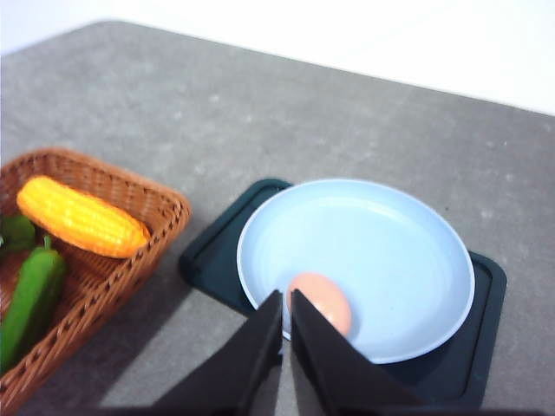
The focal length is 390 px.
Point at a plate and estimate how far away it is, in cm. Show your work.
Location: (400, 263)
Edges: (252, 215), (467, 313)
Span in pixels = sqrt((467 - 252)^2 + (313 - 215)^2) = 236 px
Actual span: about 19.6 cm
Depth = focal length * actual span / span in pixels = 390 * 19.6 / 236 = 32.4 cm
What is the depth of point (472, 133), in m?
0.547
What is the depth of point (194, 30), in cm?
79.3
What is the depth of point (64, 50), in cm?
73.1
